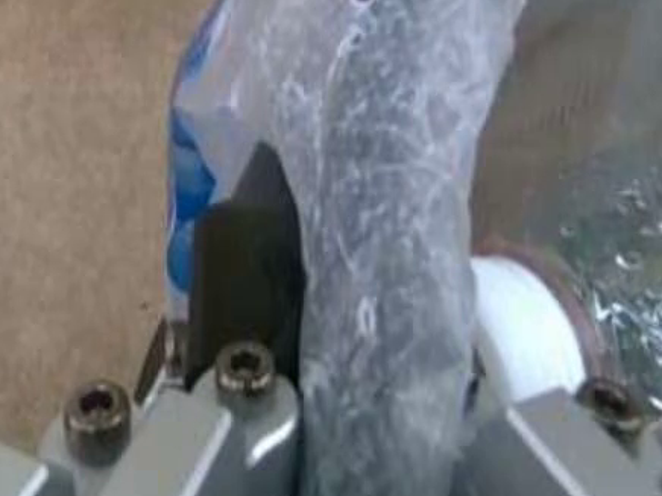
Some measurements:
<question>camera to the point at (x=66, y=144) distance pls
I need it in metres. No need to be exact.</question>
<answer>I'd estimate 0.57 metres.</answer>
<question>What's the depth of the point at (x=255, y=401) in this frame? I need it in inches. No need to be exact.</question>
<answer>It's 4 inches away.</answer>
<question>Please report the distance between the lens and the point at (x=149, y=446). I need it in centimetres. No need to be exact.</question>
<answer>Looks like 8 centimetres.</answer>
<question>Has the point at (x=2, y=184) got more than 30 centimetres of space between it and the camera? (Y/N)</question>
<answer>Y</answer>
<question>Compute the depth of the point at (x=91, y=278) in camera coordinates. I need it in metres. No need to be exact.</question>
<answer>Estimated at 0.52 metres.</answer>
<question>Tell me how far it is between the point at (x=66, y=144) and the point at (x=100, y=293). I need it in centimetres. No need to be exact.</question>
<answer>Close to 11 centimetres.</answer>
